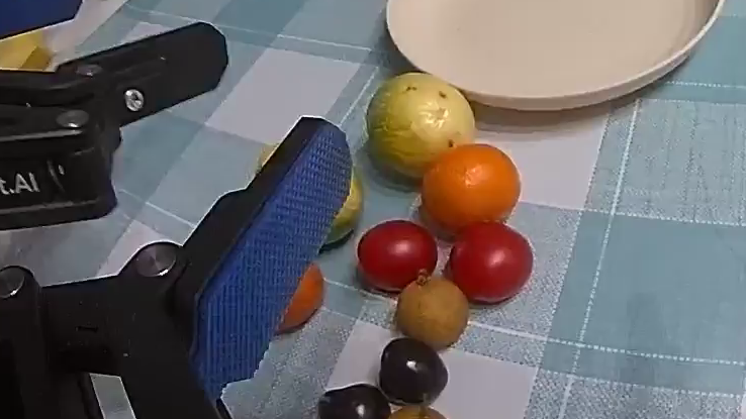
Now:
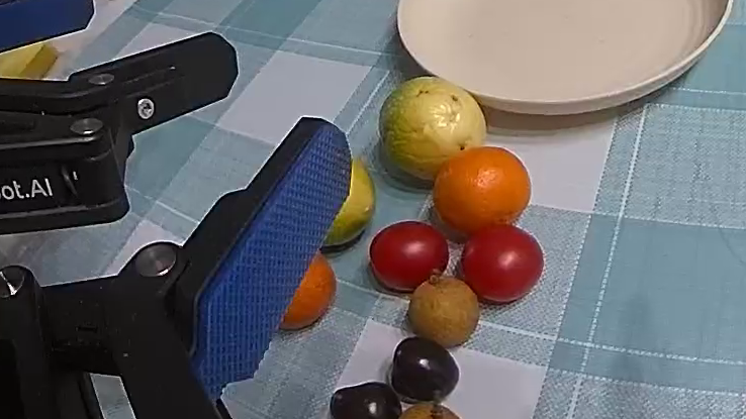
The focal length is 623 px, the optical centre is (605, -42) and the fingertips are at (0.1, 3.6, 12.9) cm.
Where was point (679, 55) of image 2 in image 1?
[672, 47]
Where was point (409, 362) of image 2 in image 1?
[397, 364]
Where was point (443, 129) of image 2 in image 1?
[431, 126]
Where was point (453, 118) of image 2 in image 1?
[440, 115]
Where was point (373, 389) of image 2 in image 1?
[361, 391]
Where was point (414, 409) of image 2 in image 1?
[403, 411]
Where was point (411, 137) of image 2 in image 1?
[399, 135]
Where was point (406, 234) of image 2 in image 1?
[394, 234]
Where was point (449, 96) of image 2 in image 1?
[436, 92]
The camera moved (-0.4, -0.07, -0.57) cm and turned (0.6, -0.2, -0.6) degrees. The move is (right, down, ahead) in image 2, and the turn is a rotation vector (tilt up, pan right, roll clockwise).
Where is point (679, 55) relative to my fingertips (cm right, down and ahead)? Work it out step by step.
Same point in image 1: (672, 47)
Lens distortion: small
Without the rotation = (672, 47) rotated by (-0.6, 0.2, 0.6) degrees = (673, 54)
Disparity in x = 673 − 679 = -6 px, too small to triangulate
Estimated depth ≈ 35.5 cm
Right of the camera = (x − centre x) × depth / focal length = (679 − 605) × 35.5 / 623 = 4.2 cm
Down from the camera = (y − centre y) × depth / focal length = (55 − (-42)) × 35.5 / 623 = 5.5 cm
From the fingertips = (right, down, depth) − fingertips = (4.2, 5.5, 35.5) − (0.1, 3.6, 12.9) = (4.1, 1.9, 22.6) cm
Between the fingers? no
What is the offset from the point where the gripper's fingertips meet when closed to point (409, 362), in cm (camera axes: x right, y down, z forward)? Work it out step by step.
Same point in image 1: (397, 364)
Lens distortion: too large to triangulate
Estimated depth ≈ 18.3 cm
Right of the camera ≈ -7.1 cm
Down from the camera ≈ 14.7 cm
From the fingertips = (right, down, depth) − fingertips = (-7.1, 14.7, 18.3) − (0.1, 3.6, 12.9) = (-7.2, 11.1, 5.4) cm
Between the fingers? no
